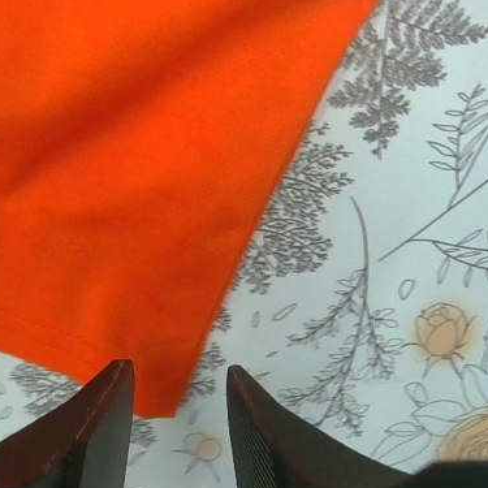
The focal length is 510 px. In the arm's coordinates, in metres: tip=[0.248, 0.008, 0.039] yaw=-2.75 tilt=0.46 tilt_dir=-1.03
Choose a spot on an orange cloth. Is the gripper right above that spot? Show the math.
Orange cloth: at (30, 177)
Where the gripper would land: (183, 333)
Gap right in the picture ~ -0.047 m
Gap up in the picture ~ 0.051 m
Picture right, in the arm's axes = (cos(yaw), sin(yaw)) = (cos(-2.75), sin(-2.75)) = (-0.924, -0.382)
Picture up, in the arm's axes = (-sin(yaw), cos(yaw)) = (0.382, -0.924)
Move = gap right * picture right + gap up * picture up = -0.047 * (-0.924, -0.382) + 0.051 * (0.382, -0.924) = (0.063, -0.029) m
New position = tip + move = (0.248, 0.008) + (0.063, -0.029) = (0.311, -0.021) m
Length of the move = sqrt(0.063**2 + (-0.029)**2) = 0.069 m
Lined up (within 0.02 m)? 0.069 >= 0.02, so no
